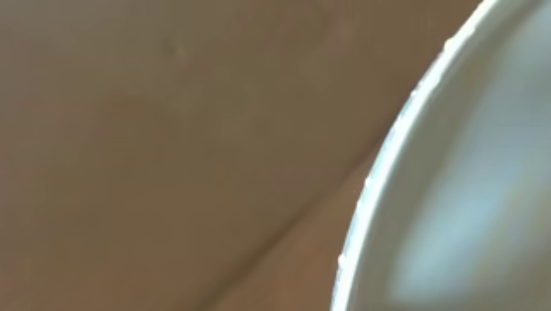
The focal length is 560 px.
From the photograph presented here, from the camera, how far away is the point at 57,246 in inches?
23.98

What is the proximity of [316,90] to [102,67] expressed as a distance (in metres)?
0.192

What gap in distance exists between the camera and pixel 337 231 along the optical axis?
56.9cm

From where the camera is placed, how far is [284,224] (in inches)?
25.04

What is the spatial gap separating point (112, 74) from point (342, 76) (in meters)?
0.206

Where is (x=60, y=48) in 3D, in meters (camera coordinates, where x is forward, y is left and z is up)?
(0.472, 0.174, 0.087)

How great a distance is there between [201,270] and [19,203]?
0.688ft

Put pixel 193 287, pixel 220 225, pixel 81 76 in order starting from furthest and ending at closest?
pixel 193 287, pixel 220 225, pixel 81 76

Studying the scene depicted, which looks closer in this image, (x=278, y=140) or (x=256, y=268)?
(x=278, y=140)

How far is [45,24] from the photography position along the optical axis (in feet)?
1.505

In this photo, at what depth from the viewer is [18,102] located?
19.57 inches

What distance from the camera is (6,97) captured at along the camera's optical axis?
1.619 feet

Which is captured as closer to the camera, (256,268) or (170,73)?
(170,73)

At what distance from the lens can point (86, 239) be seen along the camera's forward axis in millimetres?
608

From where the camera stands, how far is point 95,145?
1.756 feet

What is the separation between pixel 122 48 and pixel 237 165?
0.539 ft

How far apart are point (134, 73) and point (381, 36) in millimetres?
223

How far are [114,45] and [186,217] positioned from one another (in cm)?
20.9

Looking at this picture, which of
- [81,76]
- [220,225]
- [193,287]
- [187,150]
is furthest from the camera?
[193,287]

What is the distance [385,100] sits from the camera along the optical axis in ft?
1.809

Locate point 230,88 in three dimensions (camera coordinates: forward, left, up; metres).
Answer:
(0.517, 0.040, 0.061)

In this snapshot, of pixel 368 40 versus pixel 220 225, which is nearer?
pixel 368 40

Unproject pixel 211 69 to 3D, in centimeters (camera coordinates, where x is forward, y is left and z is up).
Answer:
(50.3, 5.5, 7.6)
